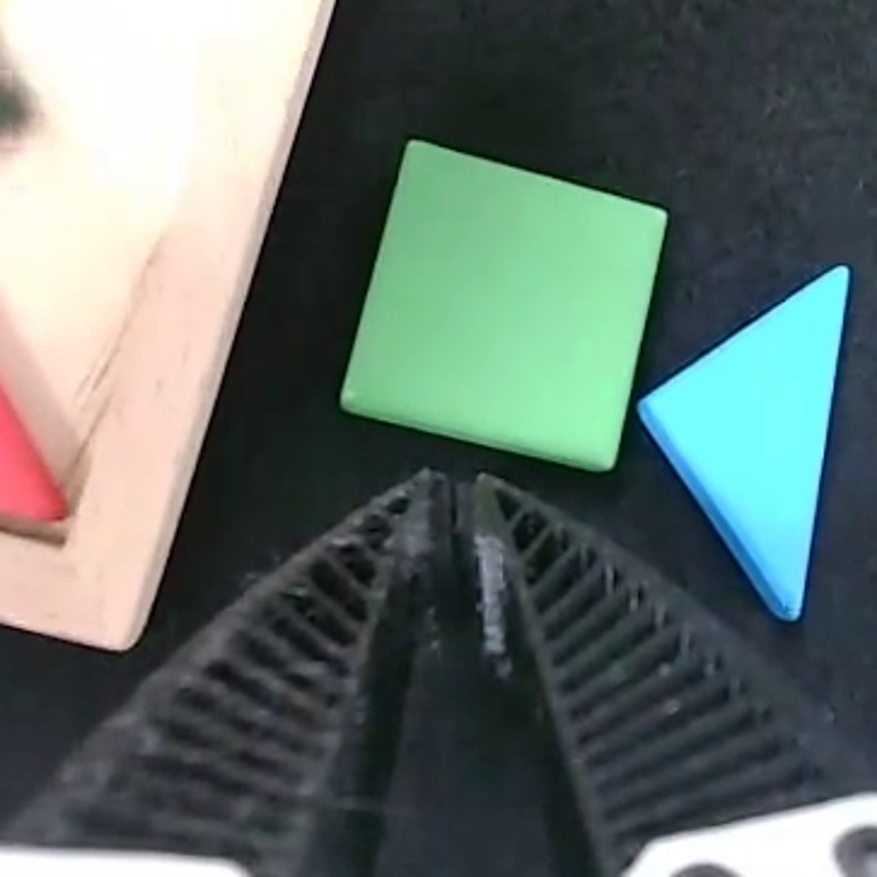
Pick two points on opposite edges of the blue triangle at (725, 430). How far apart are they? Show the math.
Real span ≈ 2.6 cm
Edges: (641, 418), (828, 445)
Span in pixels = √((828 - 641)² + (445 - 418)²) = 189 px
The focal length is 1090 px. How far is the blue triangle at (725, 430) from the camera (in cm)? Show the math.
Depth = focal length × real span / span in pixels = 1090 × 2.6 / 189 = 15.0 cm
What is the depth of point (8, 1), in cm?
14.8
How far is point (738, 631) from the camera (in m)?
0.153
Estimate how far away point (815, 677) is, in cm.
15.4
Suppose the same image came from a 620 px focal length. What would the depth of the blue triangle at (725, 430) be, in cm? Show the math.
Depth = focal length × real span / span in pixels = 620 × 2.6 / 189 = 8.5 cm
